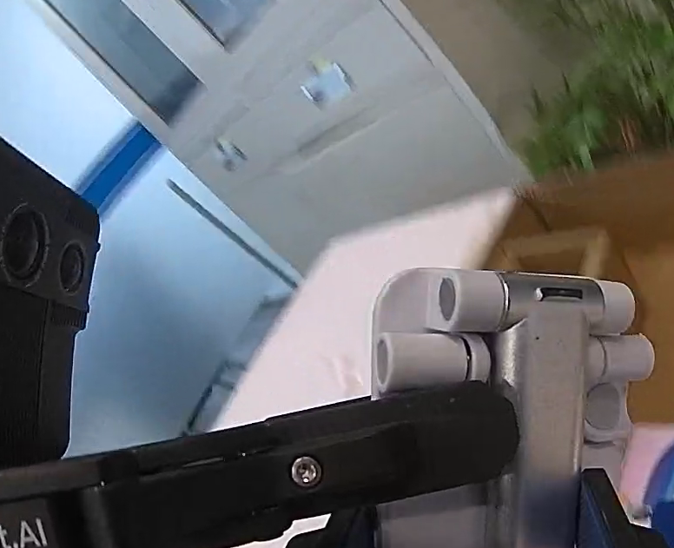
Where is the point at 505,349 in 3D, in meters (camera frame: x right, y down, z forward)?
(0.035, 0.016, 0.107)

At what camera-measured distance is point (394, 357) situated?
0.105 meters

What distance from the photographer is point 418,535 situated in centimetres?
10.1

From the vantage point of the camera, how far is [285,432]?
0.082 m

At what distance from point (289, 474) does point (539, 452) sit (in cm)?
5.4

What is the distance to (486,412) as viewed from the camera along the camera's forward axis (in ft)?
0.308

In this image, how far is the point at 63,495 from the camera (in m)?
0.068

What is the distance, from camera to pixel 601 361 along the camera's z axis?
117 mm

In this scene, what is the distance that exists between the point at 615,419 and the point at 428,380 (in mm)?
52

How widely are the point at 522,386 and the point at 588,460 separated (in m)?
0.031

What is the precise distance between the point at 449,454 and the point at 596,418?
5.0cm

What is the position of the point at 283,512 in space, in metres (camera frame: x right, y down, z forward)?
(-0.010, 0.036, 0.079)

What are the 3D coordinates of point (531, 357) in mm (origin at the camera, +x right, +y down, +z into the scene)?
(40, 17, 105)

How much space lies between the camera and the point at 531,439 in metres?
0.101

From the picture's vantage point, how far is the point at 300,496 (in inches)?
3.09

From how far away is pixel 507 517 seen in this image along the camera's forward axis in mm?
99
